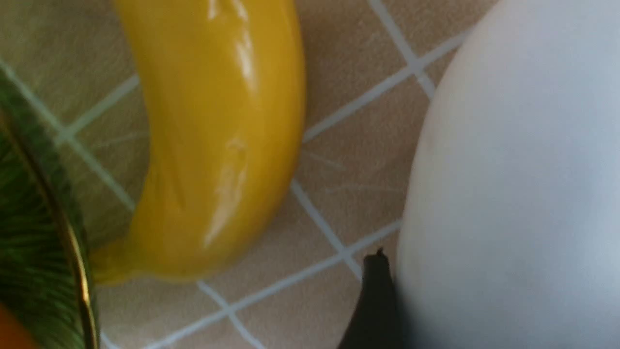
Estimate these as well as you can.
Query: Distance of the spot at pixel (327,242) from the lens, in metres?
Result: I'd say 0.147 m.
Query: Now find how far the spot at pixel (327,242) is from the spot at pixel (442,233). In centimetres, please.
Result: That's roughly 6.3 cm.
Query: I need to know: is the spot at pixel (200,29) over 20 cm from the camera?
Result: no
